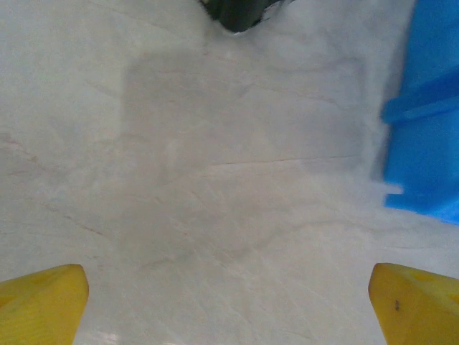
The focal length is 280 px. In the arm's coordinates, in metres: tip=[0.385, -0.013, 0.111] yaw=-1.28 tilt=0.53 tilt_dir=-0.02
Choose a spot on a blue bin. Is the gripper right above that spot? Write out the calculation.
Blue bin: at (423, 116)
Where the gripper would land: (202, 235)
Error right in the image ≈ 0.131 m
Error up in the image ≈ 0.072 m
Image right, in the arm's axes = (cos(yaw), sin(yaw)) = (cos(-1.28), sin(-1.28)) = (0.287, -0.958)
Image up, in the arm's axes = (-sin(yaw), cos(yaw)) = (0.958, 0.287)
Move = error right × image right + error up × image up = 0.131 × (0.287, -0.958) + 0.072 × (0.958, 0.287) = (0.107, -0.105) m
Goal = tip + move = (0.385, -0.013) + (0.107, -0.105) = (0.492, -0.118) m
Distance to move = √(0.107² + (-0.105)²) = 0.150 m
Lined up (within 0.02 m)? 0.150 ≥ 0.02, so no
